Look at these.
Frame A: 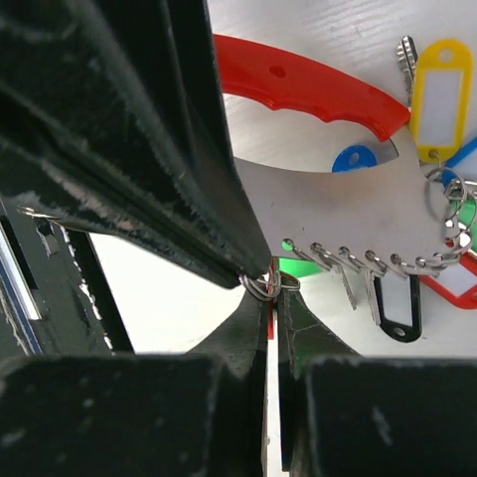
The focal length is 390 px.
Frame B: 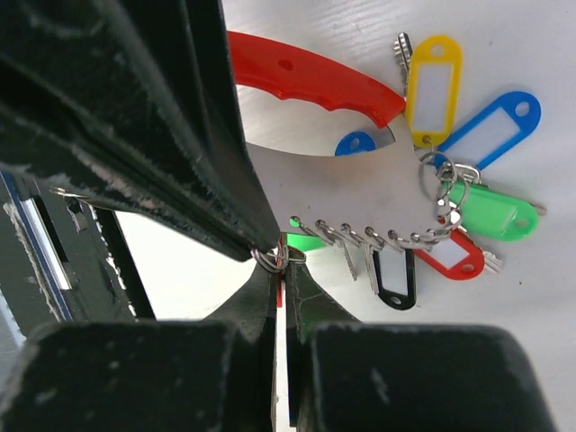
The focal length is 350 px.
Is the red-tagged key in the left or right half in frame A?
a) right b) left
a)

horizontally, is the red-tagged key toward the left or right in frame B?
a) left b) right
b)

